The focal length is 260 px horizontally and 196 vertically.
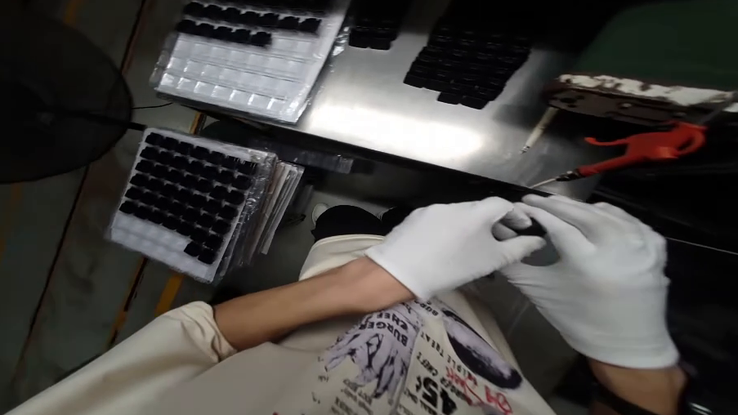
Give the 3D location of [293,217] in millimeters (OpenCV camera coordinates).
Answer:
(-400, 69, 1310)

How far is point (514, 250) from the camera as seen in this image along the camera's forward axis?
253mm

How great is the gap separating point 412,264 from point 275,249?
1.20m

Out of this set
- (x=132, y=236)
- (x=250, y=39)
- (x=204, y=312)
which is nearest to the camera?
(x=204, y=312)

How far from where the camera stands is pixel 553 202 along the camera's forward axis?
27.0cm

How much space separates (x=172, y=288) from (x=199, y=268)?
135.6cm

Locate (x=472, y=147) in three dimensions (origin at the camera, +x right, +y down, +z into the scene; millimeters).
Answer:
(231, -186, 627)

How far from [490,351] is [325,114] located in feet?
2.00

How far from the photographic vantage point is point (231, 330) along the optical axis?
250 millimetres

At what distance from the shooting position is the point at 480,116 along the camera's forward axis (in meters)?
0.62

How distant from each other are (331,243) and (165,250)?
0.68m

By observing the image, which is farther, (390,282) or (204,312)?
(204,312)

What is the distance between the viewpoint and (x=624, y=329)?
0.24 m

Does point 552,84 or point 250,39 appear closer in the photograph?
point 552,84

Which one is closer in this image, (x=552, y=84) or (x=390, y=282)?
(x=390, y=282)

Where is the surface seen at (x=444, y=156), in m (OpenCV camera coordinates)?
(0.170, -0.160, 0.627)

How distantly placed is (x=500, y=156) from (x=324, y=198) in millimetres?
993

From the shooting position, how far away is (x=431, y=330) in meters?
0.25

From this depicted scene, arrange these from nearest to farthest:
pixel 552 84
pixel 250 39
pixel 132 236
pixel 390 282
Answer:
pixel 390 282
pixel 552 84
pixel 250 39
pixel 132 236

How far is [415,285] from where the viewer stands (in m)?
0.22

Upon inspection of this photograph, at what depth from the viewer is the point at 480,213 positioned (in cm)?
23.0

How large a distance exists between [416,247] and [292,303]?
133 mm

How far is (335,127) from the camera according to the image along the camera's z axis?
0.60m
